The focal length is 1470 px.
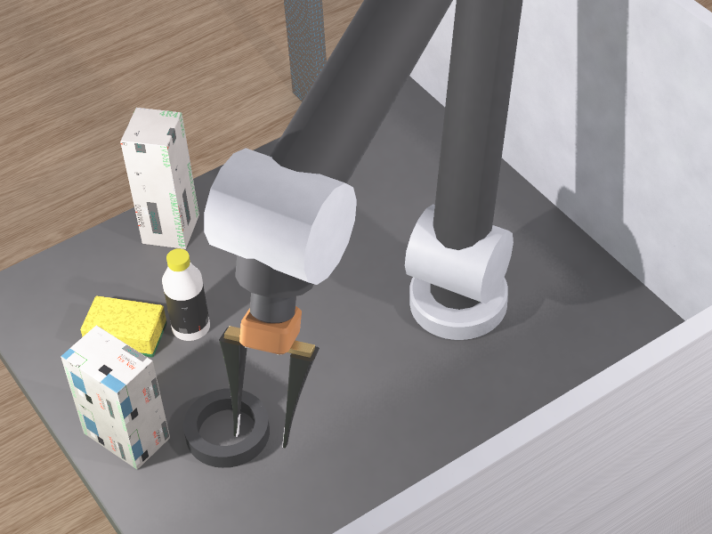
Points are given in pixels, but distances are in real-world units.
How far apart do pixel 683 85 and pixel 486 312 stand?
417mm

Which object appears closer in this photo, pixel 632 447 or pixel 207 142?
pixel 632 447

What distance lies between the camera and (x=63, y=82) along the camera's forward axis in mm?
3755

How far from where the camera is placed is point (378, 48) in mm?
1468

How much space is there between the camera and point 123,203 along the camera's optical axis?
3447 mm

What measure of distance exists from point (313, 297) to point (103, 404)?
382 mm

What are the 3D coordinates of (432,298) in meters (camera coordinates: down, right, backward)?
(0.043, 0.106, -2.020)

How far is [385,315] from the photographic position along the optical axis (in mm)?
2049

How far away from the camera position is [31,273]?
2.131 m

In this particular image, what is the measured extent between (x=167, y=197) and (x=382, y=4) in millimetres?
676

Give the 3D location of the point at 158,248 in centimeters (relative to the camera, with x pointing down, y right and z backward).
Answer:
(-2.7, -28.9, -215.4)

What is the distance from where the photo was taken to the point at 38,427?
3.012 metres

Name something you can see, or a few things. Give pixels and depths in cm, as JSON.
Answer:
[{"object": "bottle", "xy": [185, 297], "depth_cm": 196.7}]

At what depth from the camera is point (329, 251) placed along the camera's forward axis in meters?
1.430

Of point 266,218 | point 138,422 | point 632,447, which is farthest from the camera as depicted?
point 138,422

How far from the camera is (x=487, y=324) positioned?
200.0cm

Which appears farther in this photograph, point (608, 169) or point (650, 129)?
point (608, 169)

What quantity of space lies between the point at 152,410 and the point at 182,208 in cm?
36.9
